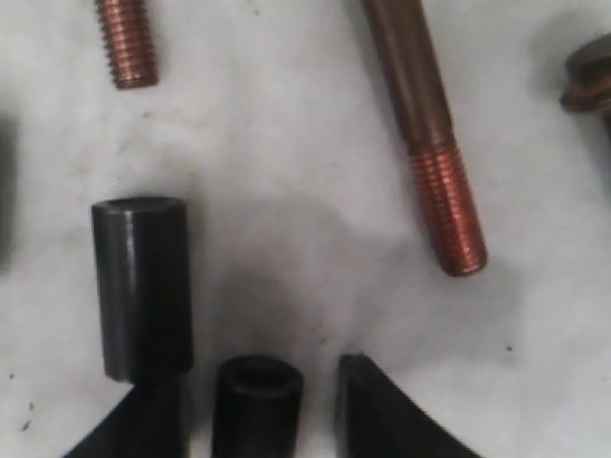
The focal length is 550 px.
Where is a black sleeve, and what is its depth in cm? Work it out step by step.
Position in the image: (253, 457)
Opposite edges: (211, 442), (293, 450)
Size in the image = sqrt((293 - 211)**2 + (450 - 442)**2) = 82 px
Actual size ~ 1.7 cm
Distance = focal length * actual size / size in the image = 550 * 1.7 / 82 = 11.4 cm
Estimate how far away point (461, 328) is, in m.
0.126
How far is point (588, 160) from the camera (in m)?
0.119
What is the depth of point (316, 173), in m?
0.117
